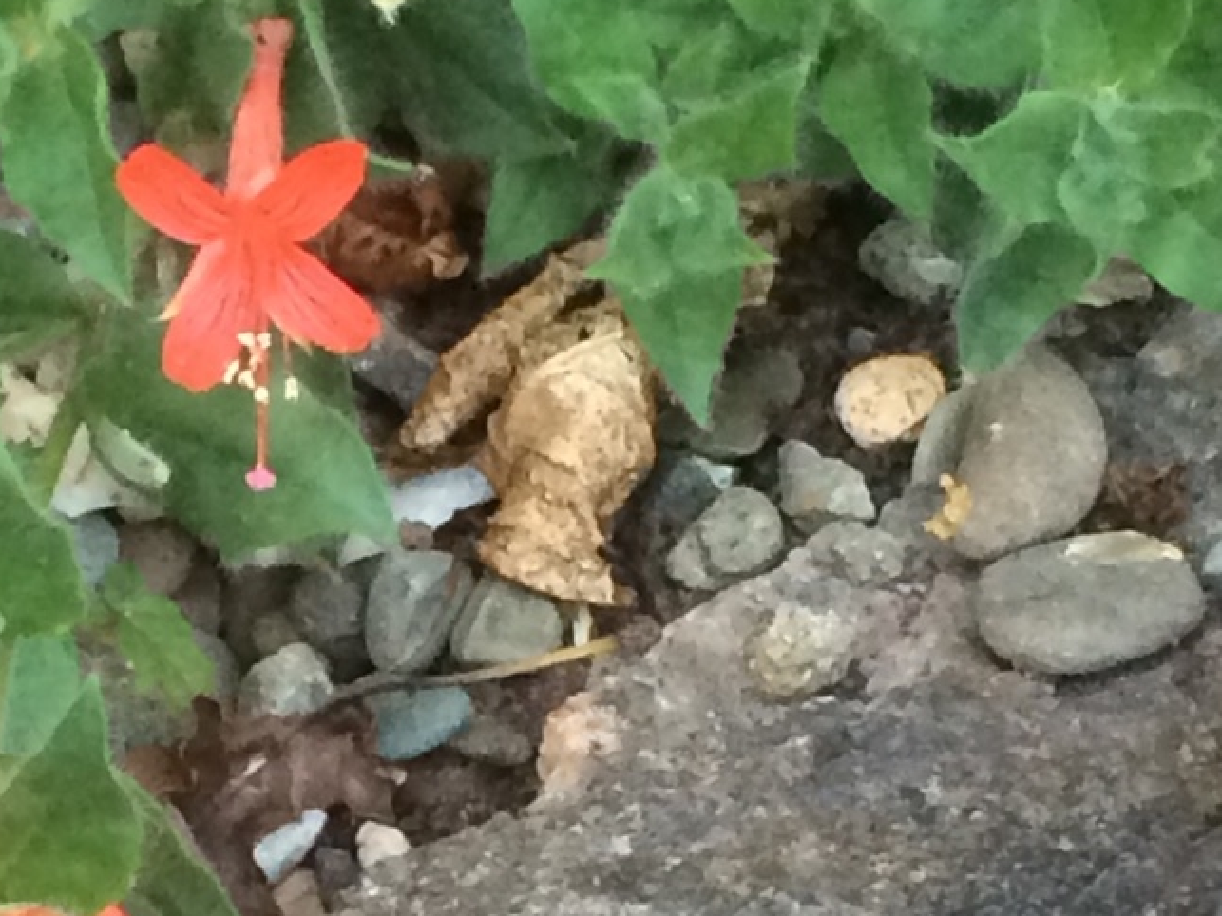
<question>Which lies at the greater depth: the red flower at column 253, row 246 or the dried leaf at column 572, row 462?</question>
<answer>the dried leaf</answer>
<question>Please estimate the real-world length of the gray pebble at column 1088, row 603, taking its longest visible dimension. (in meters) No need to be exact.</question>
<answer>around 0.02 m</answer>
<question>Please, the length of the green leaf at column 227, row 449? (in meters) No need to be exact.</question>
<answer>around 0.03 m</answer>
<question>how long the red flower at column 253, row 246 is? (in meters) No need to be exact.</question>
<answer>around 0.04 m</answer>
